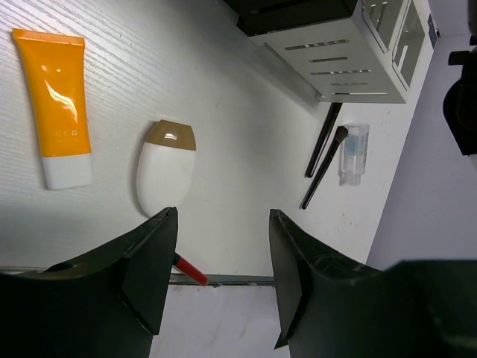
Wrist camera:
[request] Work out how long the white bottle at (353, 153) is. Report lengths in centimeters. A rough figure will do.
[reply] Around 12 centimeters.
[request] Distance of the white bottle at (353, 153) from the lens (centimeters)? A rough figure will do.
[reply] Around 54 centimeters.
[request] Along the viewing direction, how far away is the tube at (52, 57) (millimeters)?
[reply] Around 213 millimeters.
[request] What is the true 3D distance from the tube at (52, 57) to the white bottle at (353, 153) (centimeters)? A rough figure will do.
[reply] Around 49 centimeters.
